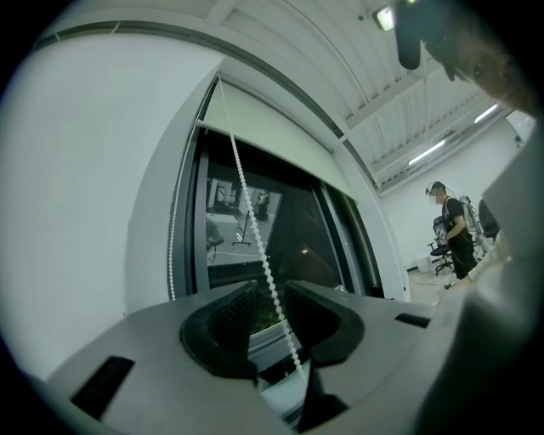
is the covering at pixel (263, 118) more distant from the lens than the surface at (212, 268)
Yes.
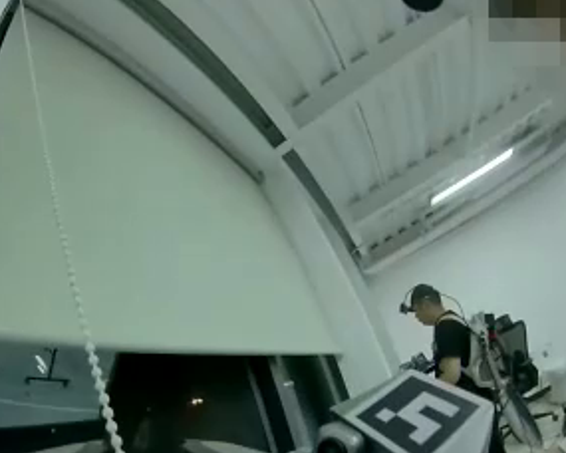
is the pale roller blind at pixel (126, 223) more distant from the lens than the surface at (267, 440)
No.
